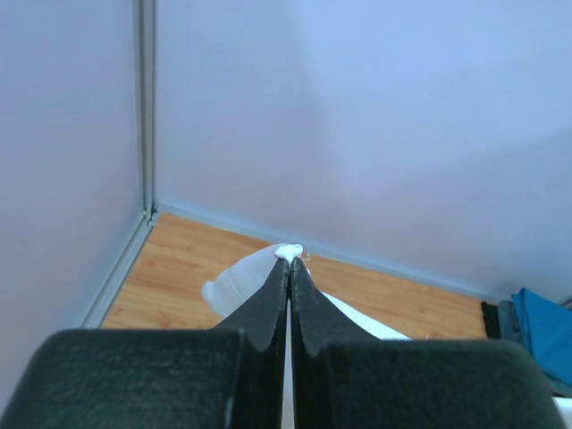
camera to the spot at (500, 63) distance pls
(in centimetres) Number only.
57.4
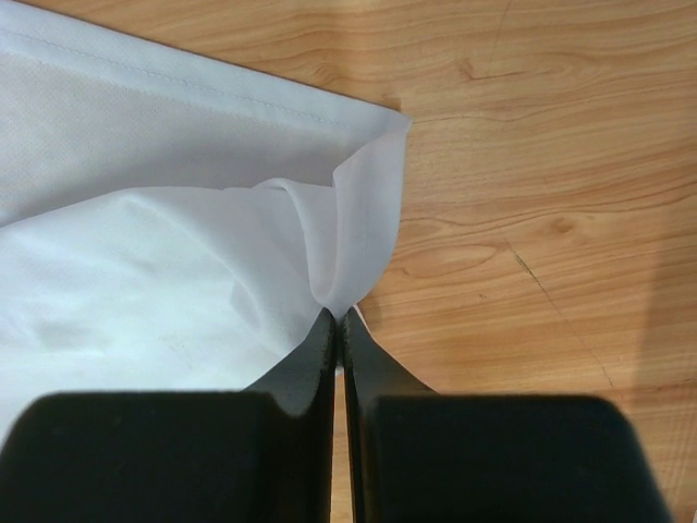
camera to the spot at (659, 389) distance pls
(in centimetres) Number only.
23.8
